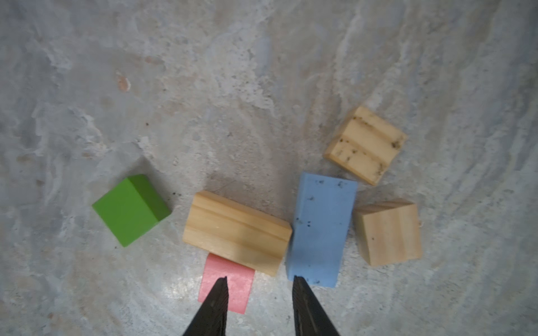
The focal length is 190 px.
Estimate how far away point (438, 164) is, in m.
0.114
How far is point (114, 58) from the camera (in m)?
0.115
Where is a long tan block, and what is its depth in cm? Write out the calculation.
Location: (237, 232)
Opposite edges: (189, 214), (286, 251)
Size in pixels = √((286 − 189)² + (251 − 214)²) = 104 px
Actual size ≈ 6.1 cm
Distance = focal length × actual size / size in pixels = 190 × 6.1 / 104 = 11.1 cm
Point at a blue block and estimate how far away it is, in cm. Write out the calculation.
Location: (320, 230)
Opposite edges: (292, 225), (346, 235)
Size in pixels = √((346 − 292)² + (235 − 225)²) = 55 px
Actual size ≈ 3.2 cm
Distance = focal length × actual size / size in pixels = 190 × 3.2 / 55 = 11.1 cm
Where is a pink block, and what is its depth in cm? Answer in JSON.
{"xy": [235, 270], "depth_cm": 11.5}
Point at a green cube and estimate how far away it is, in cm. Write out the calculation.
Location: (131, 209)
Opposite edges: (115, 186), (148, 230)
Size in pixels = √((148 − 115)² + (230 − 186)²) = 55 px
Actual size ≈ 3.1 cm
Distance = focal length × actual size / size in pixels = 190 × 3.1 / 55 = 10.7 cm
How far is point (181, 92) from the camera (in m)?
0.116
